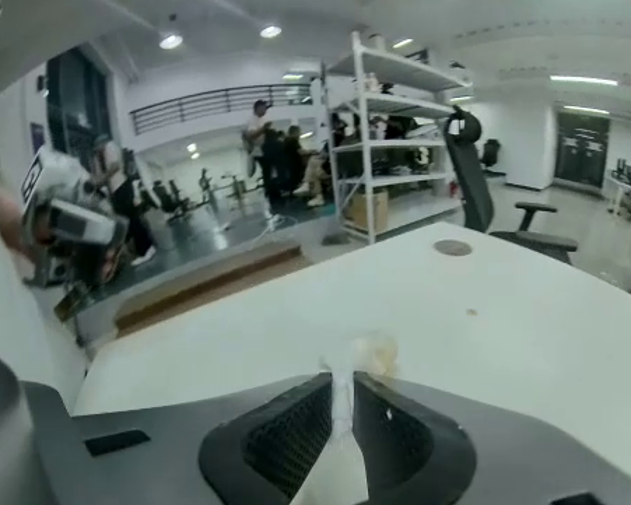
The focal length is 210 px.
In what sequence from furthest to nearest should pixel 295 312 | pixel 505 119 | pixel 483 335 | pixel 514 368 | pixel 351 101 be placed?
1. pixel 505 119
2. pixel 351 101
3. pixel 295 312
4. pixel 483 335
5. pixel 514 368

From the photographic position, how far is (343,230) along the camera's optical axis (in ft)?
8.610

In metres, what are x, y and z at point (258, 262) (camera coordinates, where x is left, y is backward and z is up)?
(0.525, -1.920, -0.085)

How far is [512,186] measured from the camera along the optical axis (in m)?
4.318

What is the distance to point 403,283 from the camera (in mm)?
223

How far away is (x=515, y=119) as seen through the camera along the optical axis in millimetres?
3598

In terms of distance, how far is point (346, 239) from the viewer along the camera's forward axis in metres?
2.476

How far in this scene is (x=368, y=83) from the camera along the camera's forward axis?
5.266ft

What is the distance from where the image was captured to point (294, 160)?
10.545ft

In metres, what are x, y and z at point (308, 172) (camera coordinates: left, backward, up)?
(0.115, -3.037, 1.167)

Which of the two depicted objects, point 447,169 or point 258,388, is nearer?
point 258,388

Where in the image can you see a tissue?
(363,367)

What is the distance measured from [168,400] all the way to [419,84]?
3.497 m

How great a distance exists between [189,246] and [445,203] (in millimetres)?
3503

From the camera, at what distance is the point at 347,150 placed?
2231 millimetres

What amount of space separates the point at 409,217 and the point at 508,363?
2.461m

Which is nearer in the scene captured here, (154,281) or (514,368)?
(514,368)

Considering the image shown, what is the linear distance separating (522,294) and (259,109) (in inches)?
153.00
